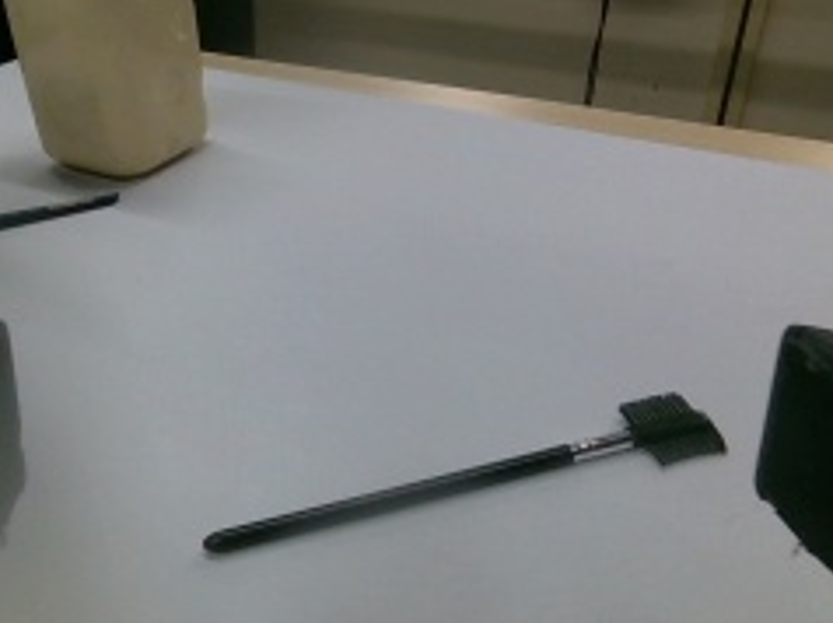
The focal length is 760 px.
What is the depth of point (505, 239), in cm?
35.8
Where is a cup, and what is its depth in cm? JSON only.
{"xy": [99, 8], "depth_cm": 38.3}
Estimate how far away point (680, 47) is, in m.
1.394
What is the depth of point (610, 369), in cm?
27.4
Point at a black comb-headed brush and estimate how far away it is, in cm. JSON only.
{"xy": [670, 428], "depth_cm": 24.0}
